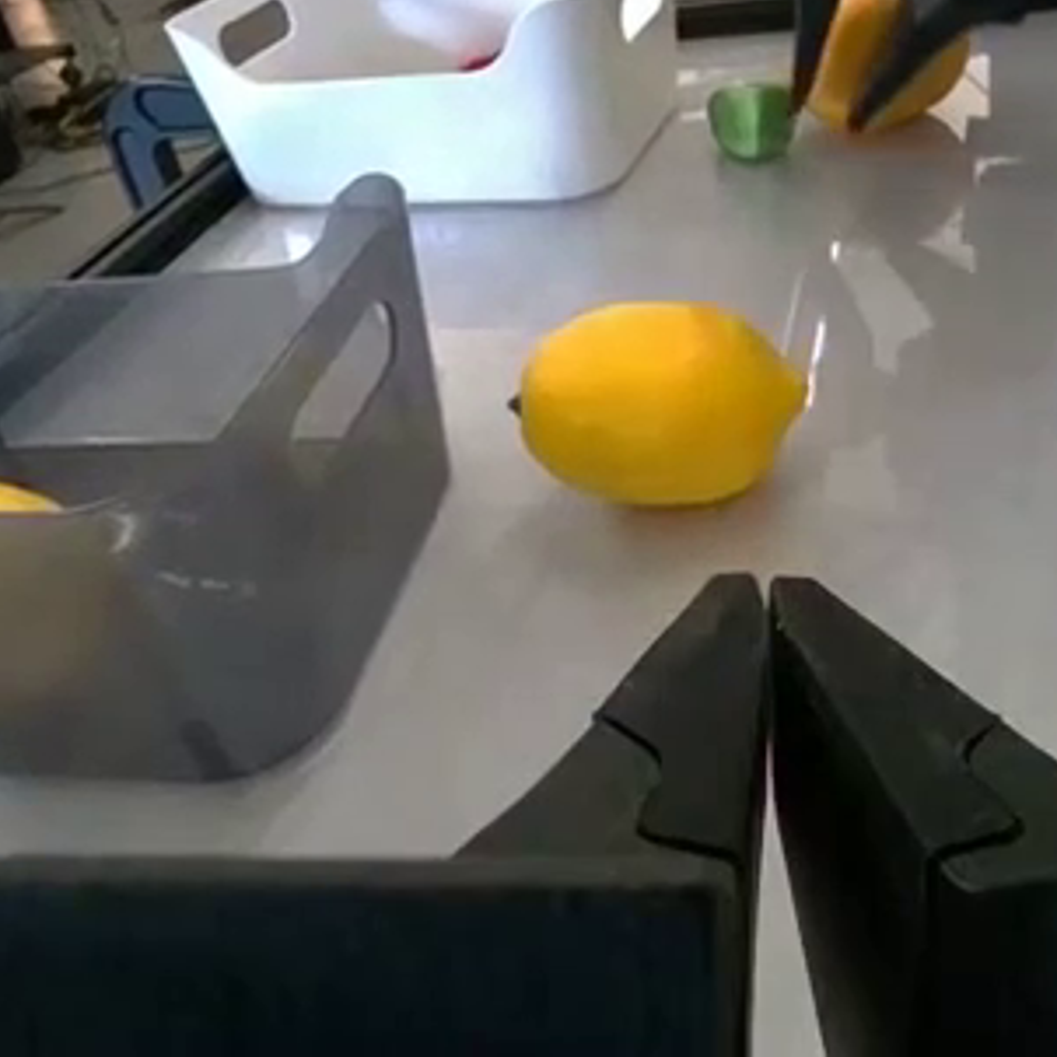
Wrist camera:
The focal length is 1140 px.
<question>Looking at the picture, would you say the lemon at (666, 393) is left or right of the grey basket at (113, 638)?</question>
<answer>Right.</answer>
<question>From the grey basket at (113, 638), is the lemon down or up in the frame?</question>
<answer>Up.</answer>
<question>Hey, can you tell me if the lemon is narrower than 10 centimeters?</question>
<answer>Yes.</answer>
